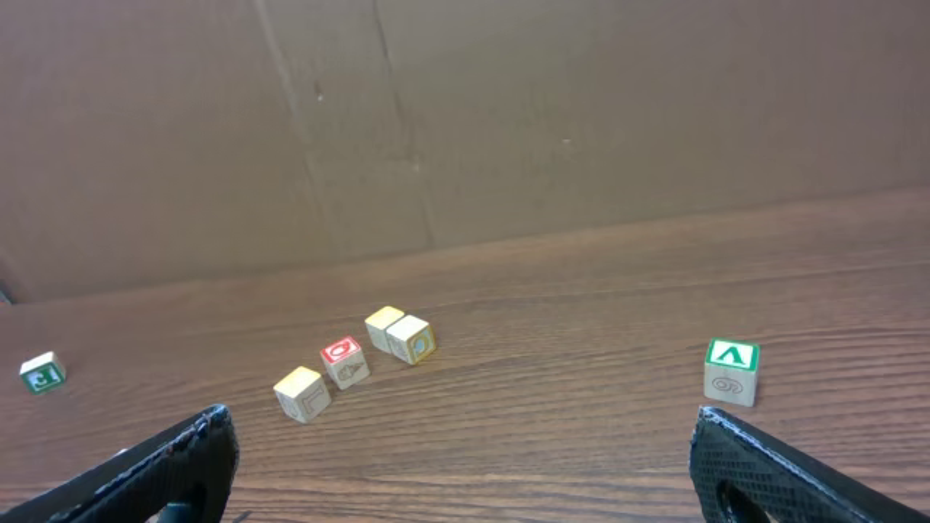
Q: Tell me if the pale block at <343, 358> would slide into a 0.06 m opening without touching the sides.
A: yes
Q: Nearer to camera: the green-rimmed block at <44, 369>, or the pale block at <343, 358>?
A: the pale block
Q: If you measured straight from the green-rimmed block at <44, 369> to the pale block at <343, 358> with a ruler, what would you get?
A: 0.382 m
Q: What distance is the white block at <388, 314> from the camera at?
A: 0.459 m
